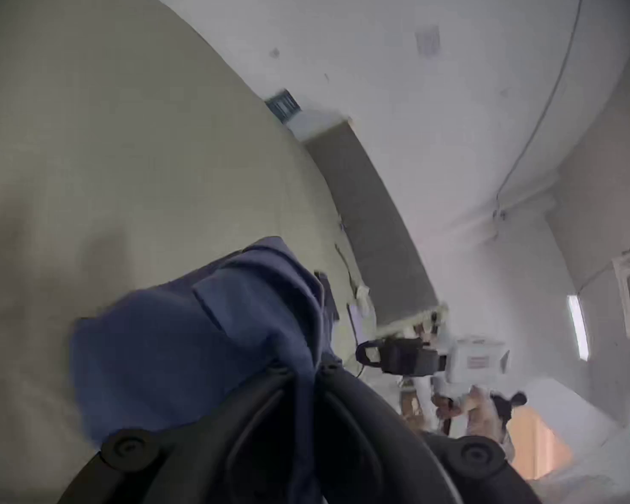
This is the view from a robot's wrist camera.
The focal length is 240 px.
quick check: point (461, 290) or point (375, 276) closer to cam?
point (375, 276)
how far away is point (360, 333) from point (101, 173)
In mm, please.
883
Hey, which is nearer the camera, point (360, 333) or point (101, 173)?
point (101, 173)
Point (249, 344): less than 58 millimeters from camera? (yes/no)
no
